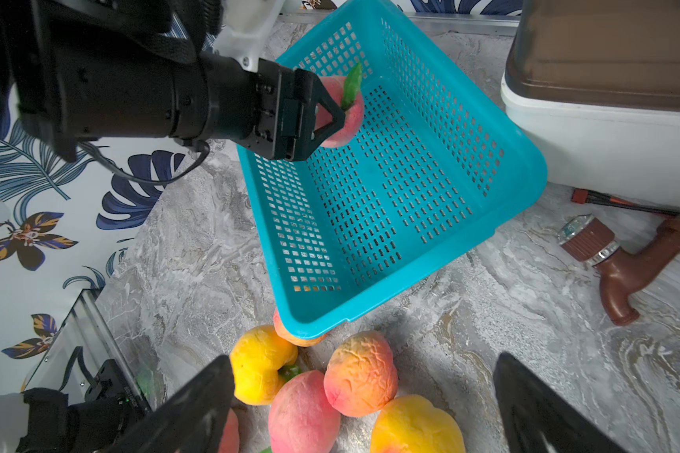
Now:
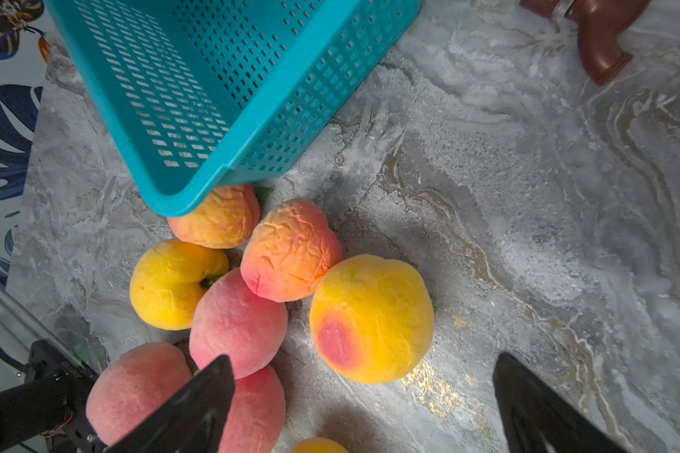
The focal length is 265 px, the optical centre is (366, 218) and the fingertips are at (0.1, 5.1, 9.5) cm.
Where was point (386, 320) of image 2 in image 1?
out of view
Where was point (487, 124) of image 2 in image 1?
[526, 318]
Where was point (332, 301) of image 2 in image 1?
[395, 438]
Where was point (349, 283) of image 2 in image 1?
[410, 427]
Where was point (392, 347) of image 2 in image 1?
out of view
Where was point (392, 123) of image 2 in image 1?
[452, 289]
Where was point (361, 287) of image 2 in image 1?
[419, 434]
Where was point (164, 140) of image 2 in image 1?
[293, 267]
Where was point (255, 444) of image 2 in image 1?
out of view
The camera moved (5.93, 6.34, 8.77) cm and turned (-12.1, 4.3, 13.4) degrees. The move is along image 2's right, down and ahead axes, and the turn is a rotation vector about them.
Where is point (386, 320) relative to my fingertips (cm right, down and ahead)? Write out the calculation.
In image 1: out of view, so can't triangulate
Depth by eye ≈ 14.8 cm
Right of the camera ≈ 1.1 cm
Down from the camera ≈ 5.3 cm
Offset = (right, down, depth) - fingertips = (1.1, 5.3, 14.8) - (0.1, 5.1, 9.5) = (1.0, 0.2, 5.3) cm
Between the fingers? no
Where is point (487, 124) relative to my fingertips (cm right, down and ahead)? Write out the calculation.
In image 1: (526, 318)
Lens distortion: small, but non-square pixels can throw off triangulation
Depth by eye ≈ 19.8 cm
Right of the camera ≈ 9.0 cm
Down from the camera ≈ -6.6 cm
Offset = (right, down, depth) - fingertips = (9.0, -6.6, 19.8) - (0.1, 5.1, 9.5) = (8.9, -11.7, 10.3) cm
Between the fingers? no
